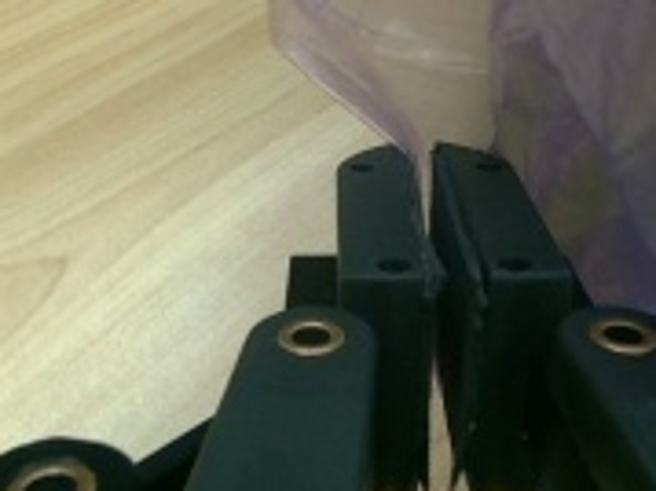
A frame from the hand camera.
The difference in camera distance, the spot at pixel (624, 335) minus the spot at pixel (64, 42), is -187 millimetres.
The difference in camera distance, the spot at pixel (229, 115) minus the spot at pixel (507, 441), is 167 millimetres.
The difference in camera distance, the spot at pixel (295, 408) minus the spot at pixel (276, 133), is -184 millimetres.
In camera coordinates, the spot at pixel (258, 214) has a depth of 234 millimetres.
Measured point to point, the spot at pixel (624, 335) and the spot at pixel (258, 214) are 165 millimetres apart.
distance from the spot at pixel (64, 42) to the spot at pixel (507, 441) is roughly 225 millimetres
